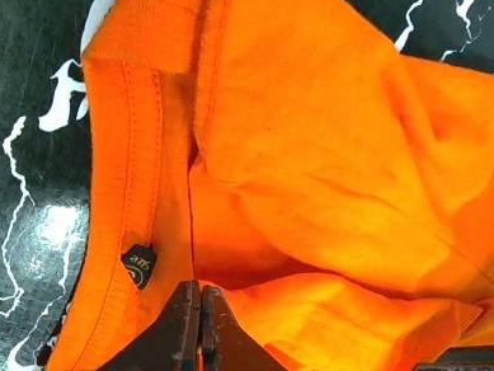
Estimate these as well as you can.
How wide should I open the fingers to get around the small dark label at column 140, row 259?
1.1 cm, roughly.
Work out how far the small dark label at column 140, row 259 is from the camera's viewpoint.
Approximately 17.6 cm.
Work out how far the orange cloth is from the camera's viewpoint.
Looks like 19.6 cm.
